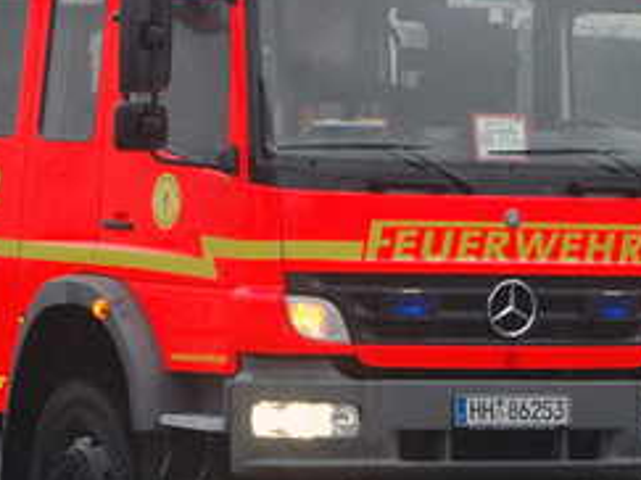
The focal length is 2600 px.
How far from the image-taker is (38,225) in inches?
429

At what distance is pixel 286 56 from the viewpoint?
9953mm

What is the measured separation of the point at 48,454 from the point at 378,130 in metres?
2.04

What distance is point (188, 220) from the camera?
33.1ft

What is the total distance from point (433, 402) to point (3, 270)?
2108 millimetres

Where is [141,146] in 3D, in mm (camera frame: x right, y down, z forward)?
(-696, -364, 10057)

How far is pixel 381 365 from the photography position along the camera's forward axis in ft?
32.9

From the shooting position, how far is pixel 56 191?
425 inches

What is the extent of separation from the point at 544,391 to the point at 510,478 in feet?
1.22

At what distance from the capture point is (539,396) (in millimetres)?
10329

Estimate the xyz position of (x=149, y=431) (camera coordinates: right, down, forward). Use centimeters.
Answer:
(-67, 74, 1007)

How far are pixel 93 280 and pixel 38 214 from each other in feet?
1.95

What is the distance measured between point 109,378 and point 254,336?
1.01 meters

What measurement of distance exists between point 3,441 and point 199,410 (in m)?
1.29

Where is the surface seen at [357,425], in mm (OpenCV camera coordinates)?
(141, 713, 9970)

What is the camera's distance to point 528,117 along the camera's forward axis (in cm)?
1035

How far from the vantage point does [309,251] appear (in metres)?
9.86

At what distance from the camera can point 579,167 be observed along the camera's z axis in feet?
34.0
